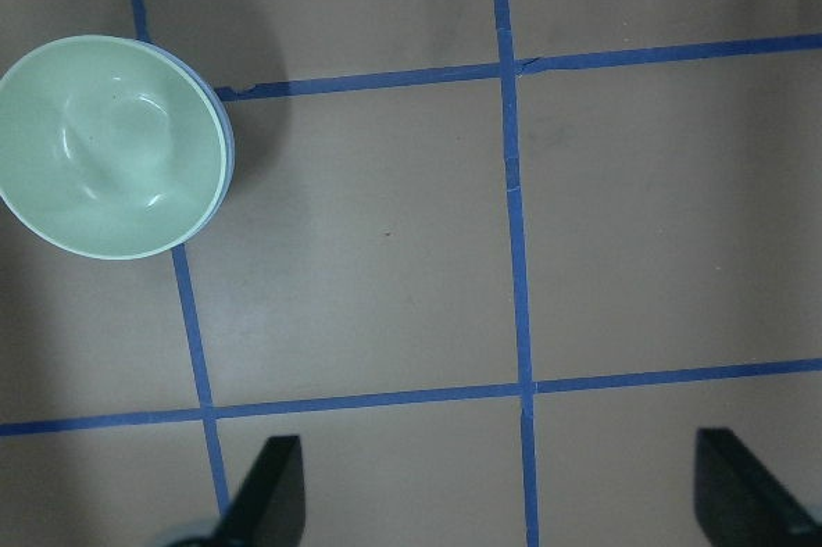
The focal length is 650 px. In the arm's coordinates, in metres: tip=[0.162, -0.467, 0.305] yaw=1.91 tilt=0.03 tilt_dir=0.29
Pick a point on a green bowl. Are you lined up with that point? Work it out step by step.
Green bowl: at (104, 146)
Going straight down, the gripper lands at: (465, 232)
Gap right in the picture ≈ -0.245 m
Gap up in the picture ≈ 0.068 m
Picture right, in the arm's axes = (cos(yaw), sin(yaw)) = (cos(1.91), sin(1.91)) = (-0.333, 0.943)
Picture up, in the arm's axes = (-sin(yaw), cos(yaw)) = (-0.943, -0.333)
Move = gap right × picture right + gap up × picture up = -0.245 × (-0.333, 0.943) + 0.068 × (-0.943, -0.333) = (0.017, -0.254) m
Goal = tip + move = (0.162, -0.467) + (0.017, -0.254) = (0.179, -0.721) m
Distance to move = √(0.017² + (-0.254)²) = 0.255 m
Lined up (within 0.02 m)? 0.255 ≥ 0.02, so no
